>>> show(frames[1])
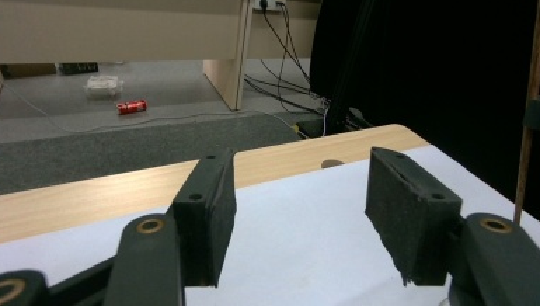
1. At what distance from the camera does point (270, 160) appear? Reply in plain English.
It's 48.1 centimetres away.
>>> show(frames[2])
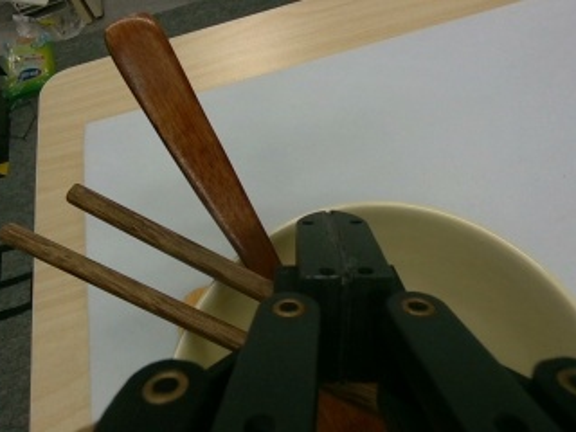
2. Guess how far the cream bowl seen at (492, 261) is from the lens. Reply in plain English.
12.0 centimetres, roughly.
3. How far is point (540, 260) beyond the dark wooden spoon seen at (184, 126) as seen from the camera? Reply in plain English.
6.5 centimetres behind.
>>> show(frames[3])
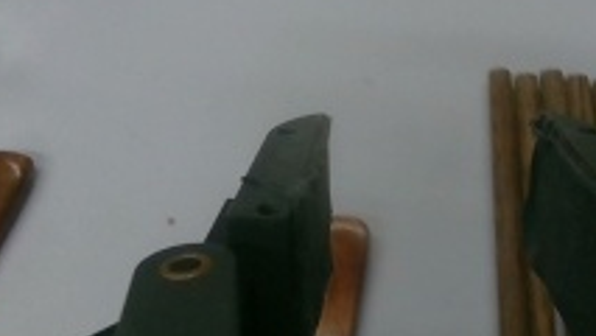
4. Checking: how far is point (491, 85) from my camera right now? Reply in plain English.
Roughly 17.9 centimetres from the viewpoint.
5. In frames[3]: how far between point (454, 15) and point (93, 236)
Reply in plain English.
About 13.3 centimetres.
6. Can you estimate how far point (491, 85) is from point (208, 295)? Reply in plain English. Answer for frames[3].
That's roughly 13.7 centimetres.
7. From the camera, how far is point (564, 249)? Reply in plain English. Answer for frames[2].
It's about 18.1 centimetres away.
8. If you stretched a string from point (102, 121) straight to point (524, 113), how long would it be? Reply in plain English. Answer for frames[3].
I'd say 13.4 centimetres.
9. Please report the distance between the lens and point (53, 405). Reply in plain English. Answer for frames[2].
Maybe 19.6 centimetres.
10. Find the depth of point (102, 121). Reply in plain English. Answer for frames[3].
Around 20.7 centimetres.
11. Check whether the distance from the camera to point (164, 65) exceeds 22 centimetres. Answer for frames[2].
No.
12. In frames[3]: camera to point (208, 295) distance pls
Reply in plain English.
Its depth is about 6.7 centimetres.
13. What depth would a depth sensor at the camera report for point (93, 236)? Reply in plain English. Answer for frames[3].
Its depth is about 18.8 centimetres.
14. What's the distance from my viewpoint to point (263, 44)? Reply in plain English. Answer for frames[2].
The depth is 29.8 centimetres.
